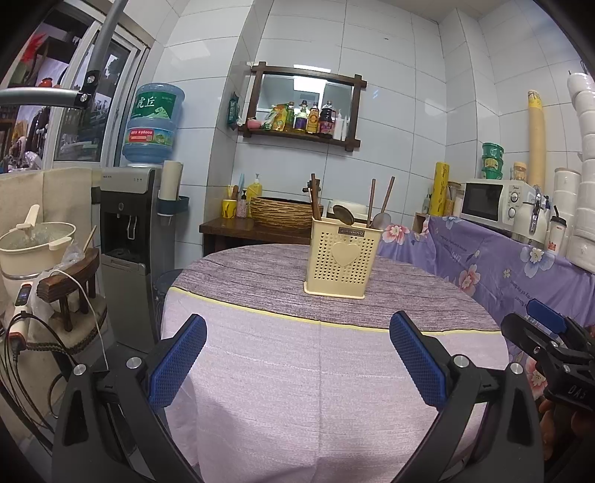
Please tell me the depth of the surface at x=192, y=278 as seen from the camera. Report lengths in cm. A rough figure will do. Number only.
44
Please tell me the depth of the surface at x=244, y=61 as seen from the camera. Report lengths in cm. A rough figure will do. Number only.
101
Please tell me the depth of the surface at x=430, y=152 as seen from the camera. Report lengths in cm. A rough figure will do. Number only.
133
